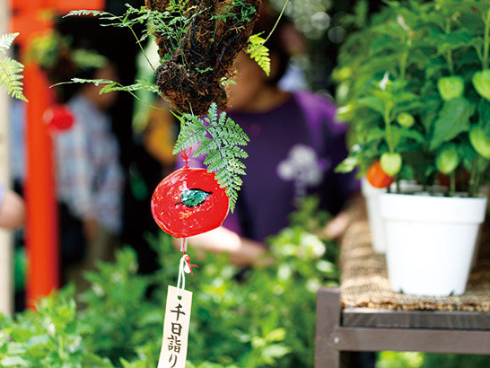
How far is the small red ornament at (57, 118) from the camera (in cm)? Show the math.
Endpoints: (43, 118), (74, 118)
True span ≈ 15.3 cm
Span in the image = 74 − 43 = 31 px
Focal length ≈ 570 px
Distance from the camera = focal length × true span / span in the image = 570 × 15.3 / 31 = 281.3 cm
